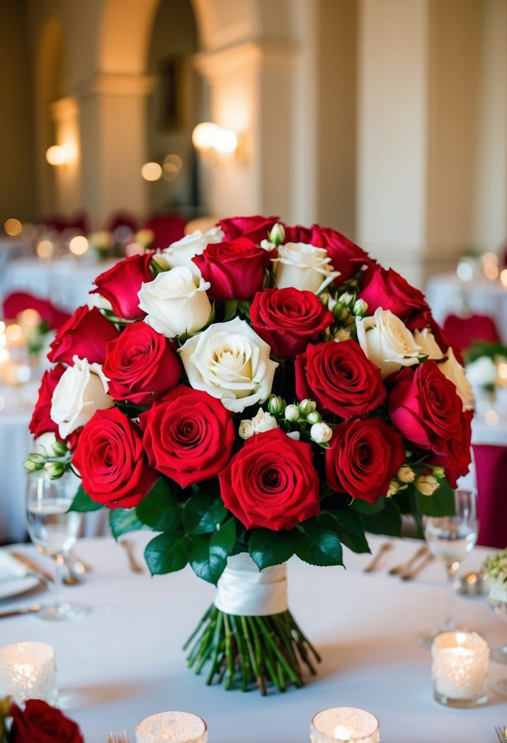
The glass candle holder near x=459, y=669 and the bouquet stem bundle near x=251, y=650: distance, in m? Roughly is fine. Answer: 0.2
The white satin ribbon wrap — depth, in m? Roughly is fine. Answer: 1.2
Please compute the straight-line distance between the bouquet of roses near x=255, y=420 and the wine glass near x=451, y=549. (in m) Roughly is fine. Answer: 0.4
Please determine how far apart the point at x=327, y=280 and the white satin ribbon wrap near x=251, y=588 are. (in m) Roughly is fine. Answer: 0.3
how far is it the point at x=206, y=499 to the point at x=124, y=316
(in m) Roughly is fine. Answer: 0.2
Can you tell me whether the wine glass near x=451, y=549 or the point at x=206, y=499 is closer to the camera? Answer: point at x=206, y=499
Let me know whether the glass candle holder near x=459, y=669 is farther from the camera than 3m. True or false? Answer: False
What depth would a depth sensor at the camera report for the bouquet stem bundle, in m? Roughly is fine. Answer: 1.2
